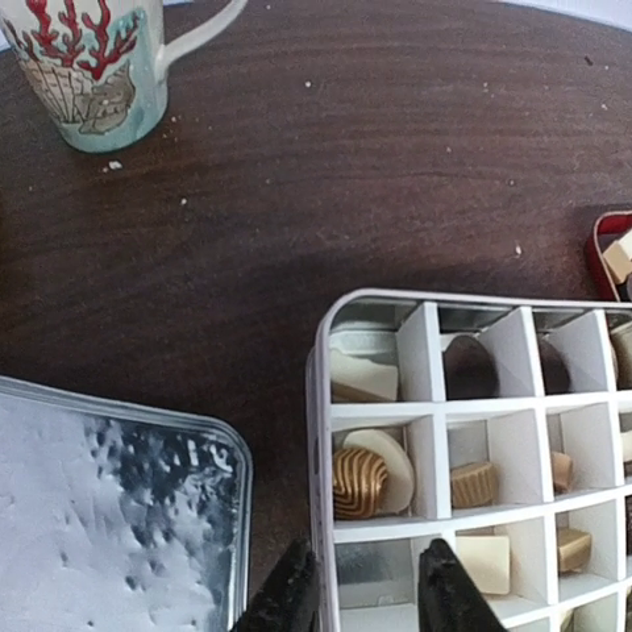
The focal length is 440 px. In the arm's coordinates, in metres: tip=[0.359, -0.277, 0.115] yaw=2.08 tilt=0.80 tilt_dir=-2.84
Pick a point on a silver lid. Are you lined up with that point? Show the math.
Silver lid: pixel (63, 512)
Going straight down, the gripper lands at: (336, 534)
Gap right in the picture ≈ -0.123 m
Gap up in the picture ≈ -0.008 m (as if seen from straight overhead; perspective puts the point's pixel above the landing spot)
Picture right, in the arm's axes = (cos(yaw), sin(yaw)) = (cos(2.08), sin(2.08)) = (-0.487, 0.873)
Picture up, in the arm's axes = (-sin(yaw), cos(yaw)) = (-0.873, -0.487)
Move = gap right · picture right + gap up · picture up = -0.123 · (-0.487, 0.873) + (-0.008) · (-0.873, -0.487) = (0.067, -0.103) m
Target = tip + move = (0.359, -0.277) + (0.067, -0.103) = (0.426, -0.380) m
Length of the move = √(0.067² + (-0.103)²) = 0.123 m
Lined up (within 0.02 m)? 0.123 ≥ 0.02, so no
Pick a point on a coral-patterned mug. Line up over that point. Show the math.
Coral-patterned mug: pixel (83, 65)
Going straight down, the gripper lands at: (336, 534)
Gap right in the picture ≈ -0.134 m
Gap up in the picture ≈ 0.188 m
Picture right, in the arm's axes = (cos(yaw), sin(yaw)) = (cos(2.08), sin(2.08)) = (-0.487, 0.873)
Picture up, in the arm's axes = (-sin(yaw), cos(yaw)) = (-0.873, -0.487)
Move = gap right · picture right + gap up · picture up = -0.134 · (-0.487, 0.873) + 0.188 · (-0.873, -0.487) = (-0.099, -0.209) m
Target = tip + move = (0.359, -0.277) + (-0.099, -0.209) = (0.260, -0.486) m
Length of the move = √((-0.099)² + (-0.209)²) = 0.231 m
Lined up to begin with (within 0.02 m)? 0.231 ≥ 0.02, so no
